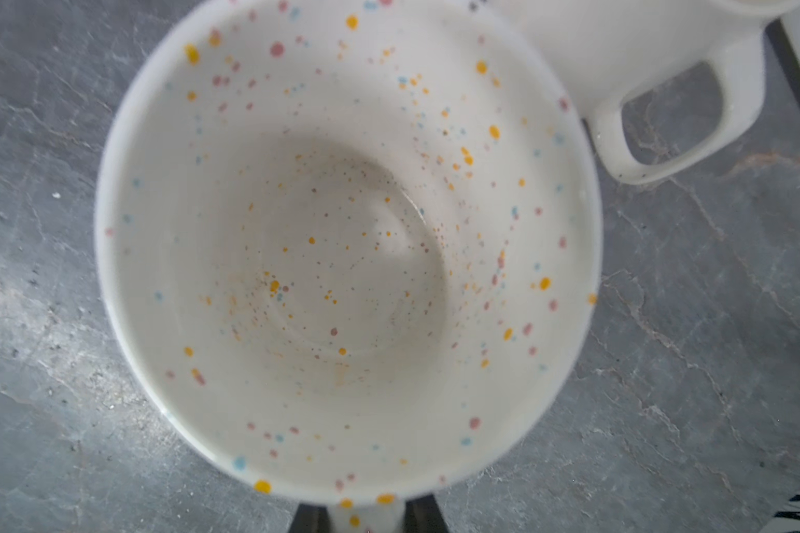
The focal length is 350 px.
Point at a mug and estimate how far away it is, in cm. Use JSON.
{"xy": [348, 224], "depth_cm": 13.8}
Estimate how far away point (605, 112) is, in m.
0.175
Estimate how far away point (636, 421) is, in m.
0.233
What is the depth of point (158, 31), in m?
0.155
